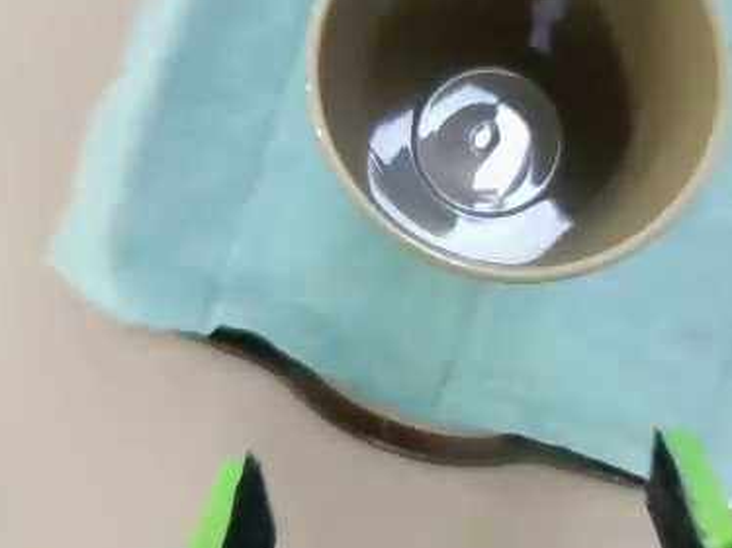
Report the depth value at pixel x=231, y=498. Report lengths in cm. Digits only. 12
In the actual world, pixel x=179, y=139 is how far from pixel x=482, y=453? Report lengths in cm. Digits only. 18
How much is the distance from pixel x=595, y=316 to pixel x=231, y=498? Report lengths in cm. Digits only. 21
Pixel x=300, y=147 and pixel x=359, y=511: distance? Report lengths in cm. Digits only. 17
Determine whether pixel x=359, y=511 is located at a distance greater than 51 cm from the camera. True or false? False
what is distance of pixel x=595, y=316 to the camera
Report lengths in cm. Digits only. 29
Camera-to-pixel x=482, y=453 range? Report lengths in cm. Digits only. 27
Guess how far pixel x=300, y=147 is from the lens. Report lengths in cm. Digits only. 30
